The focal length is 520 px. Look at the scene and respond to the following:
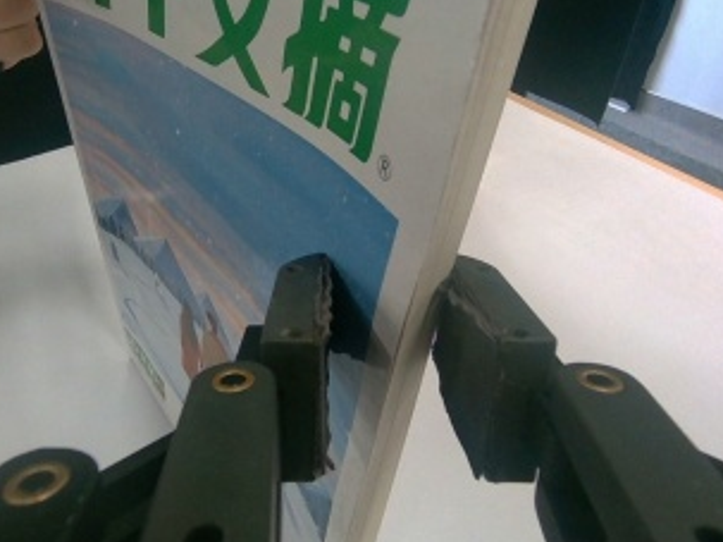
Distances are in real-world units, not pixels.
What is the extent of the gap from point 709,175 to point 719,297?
1532 millimetres

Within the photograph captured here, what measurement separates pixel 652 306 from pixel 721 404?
6.6cm

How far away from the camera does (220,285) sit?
6.41 inches

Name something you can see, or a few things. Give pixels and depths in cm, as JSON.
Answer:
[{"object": "cover", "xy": [251, 161], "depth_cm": 11.2}]

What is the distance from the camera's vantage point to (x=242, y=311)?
155 millimetres

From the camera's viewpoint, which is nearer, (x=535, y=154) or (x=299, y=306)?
(x=299, y=306)

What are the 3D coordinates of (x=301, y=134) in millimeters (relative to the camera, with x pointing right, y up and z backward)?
(-11, 24, -93)

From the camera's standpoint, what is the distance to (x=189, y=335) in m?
0.196

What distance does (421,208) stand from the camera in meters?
0.079

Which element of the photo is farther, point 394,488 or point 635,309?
point 635,309

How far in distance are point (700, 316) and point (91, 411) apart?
33.8cm

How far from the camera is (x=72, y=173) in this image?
45.5 cm

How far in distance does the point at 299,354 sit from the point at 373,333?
0.074ft

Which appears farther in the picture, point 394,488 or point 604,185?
point 604,185

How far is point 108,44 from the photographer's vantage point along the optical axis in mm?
167

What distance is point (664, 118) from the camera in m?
1.741

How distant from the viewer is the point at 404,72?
2.88 inches

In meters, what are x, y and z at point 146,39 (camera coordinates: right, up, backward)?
(-0.059, 0.064, -0.140)
